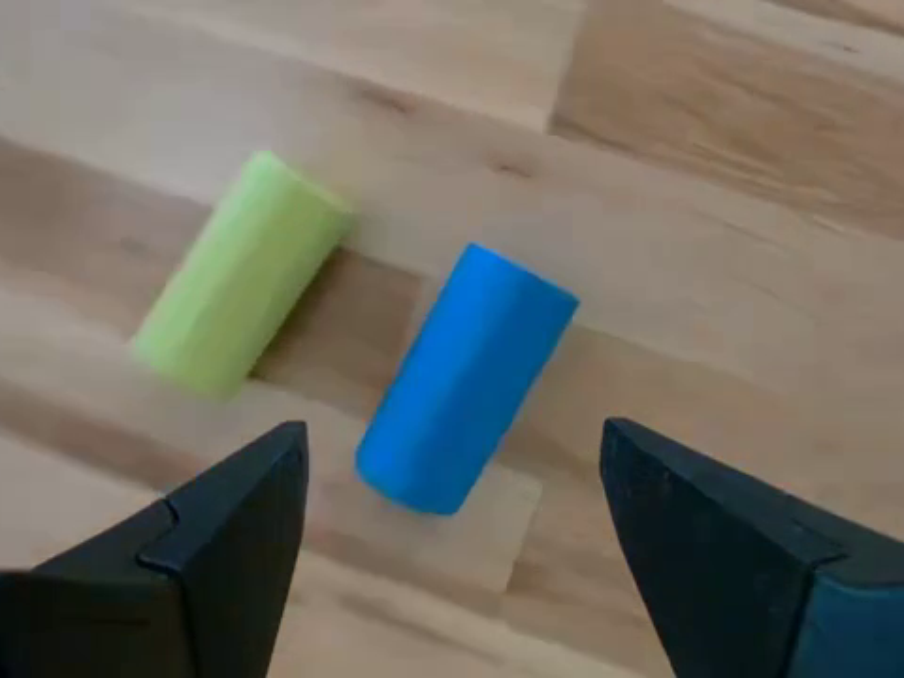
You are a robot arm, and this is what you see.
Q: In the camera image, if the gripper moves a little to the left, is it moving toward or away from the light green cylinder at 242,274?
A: toward
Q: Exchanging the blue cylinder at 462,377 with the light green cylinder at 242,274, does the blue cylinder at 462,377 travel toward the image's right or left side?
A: left
